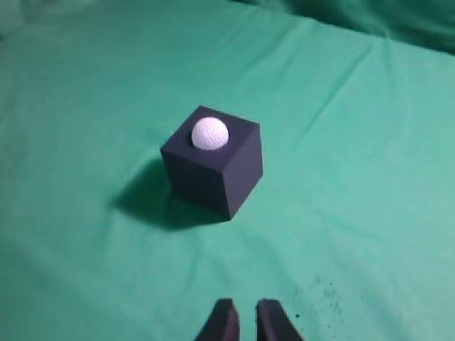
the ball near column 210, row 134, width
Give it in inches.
1.5 in
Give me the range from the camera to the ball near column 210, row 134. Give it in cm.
46.5 cm
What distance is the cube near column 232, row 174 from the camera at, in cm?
46.7 cm
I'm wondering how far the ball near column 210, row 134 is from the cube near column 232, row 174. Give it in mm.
47 mm
